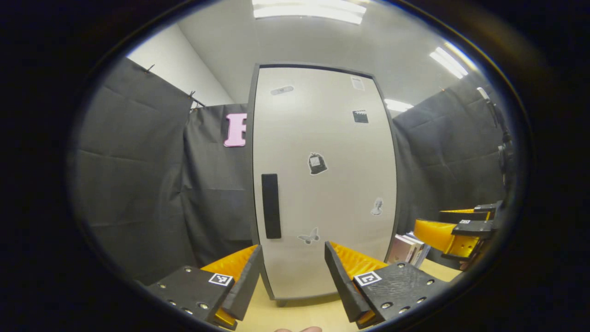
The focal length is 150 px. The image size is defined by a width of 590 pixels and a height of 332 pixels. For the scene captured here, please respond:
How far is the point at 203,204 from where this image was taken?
0.48 metres

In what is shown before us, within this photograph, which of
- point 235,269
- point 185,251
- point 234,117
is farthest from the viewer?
point 234,117

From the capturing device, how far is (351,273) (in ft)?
0.23

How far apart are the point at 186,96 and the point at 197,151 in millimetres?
360

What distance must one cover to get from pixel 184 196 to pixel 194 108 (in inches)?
21.63

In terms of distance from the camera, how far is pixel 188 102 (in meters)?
0.53

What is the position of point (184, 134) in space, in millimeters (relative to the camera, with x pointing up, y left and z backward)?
(172, 495, -516)

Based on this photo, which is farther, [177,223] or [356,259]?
[177,223]

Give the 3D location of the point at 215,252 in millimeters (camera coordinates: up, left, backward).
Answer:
(-402, 331, -460)

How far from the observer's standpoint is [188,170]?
495mm

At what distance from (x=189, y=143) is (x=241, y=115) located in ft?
0.96

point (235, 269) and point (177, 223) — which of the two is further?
point (177, 223)

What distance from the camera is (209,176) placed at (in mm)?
522

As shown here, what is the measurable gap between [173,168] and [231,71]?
125.4cm

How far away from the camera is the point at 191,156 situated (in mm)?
511

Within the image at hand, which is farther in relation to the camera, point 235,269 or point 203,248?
point 203,248

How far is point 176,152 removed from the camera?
465 mm

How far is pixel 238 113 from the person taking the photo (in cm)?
64.9

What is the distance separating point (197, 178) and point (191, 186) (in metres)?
0.04

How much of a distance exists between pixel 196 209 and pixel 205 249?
204mm

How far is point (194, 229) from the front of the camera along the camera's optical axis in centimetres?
45.2

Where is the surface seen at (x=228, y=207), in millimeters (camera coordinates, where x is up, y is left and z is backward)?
(-170, 252, -513)

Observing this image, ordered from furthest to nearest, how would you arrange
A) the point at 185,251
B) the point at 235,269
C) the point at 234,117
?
1. the point at 234,117
2. the point at 185,251
3. the point at 235,269
